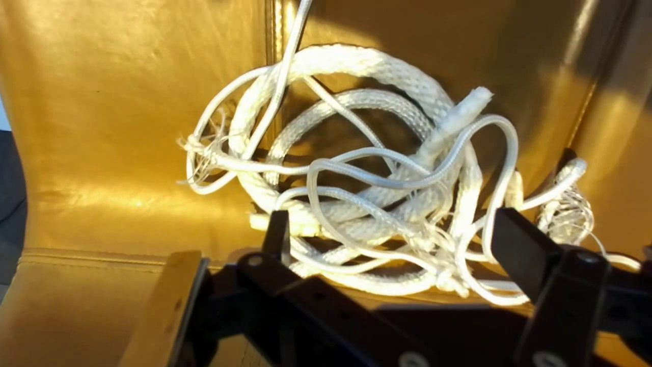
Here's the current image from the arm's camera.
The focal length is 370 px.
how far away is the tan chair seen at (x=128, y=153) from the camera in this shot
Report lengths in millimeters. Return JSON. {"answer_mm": 303}
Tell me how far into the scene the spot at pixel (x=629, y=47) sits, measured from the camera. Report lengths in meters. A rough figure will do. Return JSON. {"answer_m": 0.23}
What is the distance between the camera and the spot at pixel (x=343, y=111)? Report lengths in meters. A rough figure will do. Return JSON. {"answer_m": 0.27}
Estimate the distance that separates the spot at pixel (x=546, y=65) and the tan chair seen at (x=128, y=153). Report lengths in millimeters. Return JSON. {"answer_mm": 313}
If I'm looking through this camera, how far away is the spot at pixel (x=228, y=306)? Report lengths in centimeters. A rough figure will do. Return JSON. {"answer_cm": 11}
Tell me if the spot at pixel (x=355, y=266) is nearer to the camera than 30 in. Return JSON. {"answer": true}
